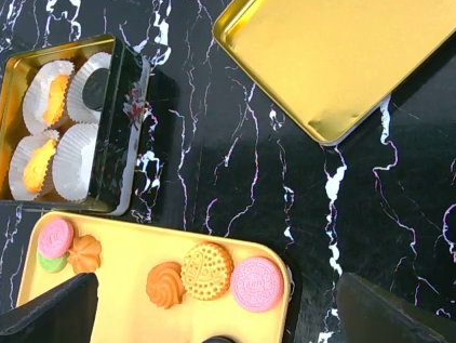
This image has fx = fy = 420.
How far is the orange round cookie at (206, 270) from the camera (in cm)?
35.2
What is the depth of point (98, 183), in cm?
38.8
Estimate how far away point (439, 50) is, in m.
0.308
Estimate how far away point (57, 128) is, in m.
0.467
